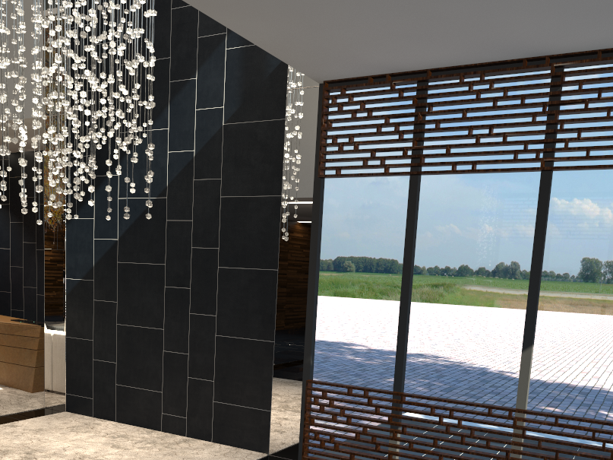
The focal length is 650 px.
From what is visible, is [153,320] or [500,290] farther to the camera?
[153,320]

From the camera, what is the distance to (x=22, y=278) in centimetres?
837

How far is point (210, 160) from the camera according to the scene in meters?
5.49

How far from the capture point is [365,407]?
467cm

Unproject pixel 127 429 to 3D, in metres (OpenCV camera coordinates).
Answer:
(-1.58, 1.74, 5.52)

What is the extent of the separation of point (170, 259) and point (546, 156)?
9.92ft

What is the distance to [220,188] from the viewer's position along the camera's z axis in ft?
17.8

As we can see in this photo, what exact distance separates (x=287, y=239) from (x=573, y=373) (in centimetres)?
224

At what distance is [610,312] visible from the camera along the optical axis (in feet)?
13.2

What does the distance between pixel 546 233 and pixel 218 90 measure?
9.04 feet

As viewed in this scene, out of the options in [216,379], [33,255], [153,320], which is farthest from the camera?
[33,255]

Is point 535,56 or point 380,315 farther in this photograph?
point 380,315

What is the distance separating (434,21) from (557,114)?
3.23 feet

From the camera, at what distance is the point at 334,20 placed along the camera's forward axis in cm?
384

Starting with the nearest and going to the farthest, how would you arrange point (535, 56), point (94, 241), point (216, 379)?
1. point (535, 56)
2. point (216, 379)
3. point (94, 241)

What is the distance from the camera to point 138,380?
5699 millimetres

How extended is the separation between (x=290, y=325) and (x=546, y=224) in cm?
194

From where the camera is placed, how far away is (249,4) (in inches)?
144

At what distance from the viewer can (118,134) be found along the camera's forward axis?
5976mm

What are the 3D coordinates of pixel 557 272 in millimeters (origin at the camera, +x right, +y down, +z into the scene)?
(1552, 272, 4182)

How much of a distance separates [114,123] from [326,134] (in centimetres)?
210

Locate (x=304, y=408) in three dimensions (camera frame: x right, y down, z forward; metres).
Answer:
(-0.01, 1.32, 4.78)

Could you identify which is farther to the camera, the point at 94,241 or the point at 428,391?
the point at 94,241
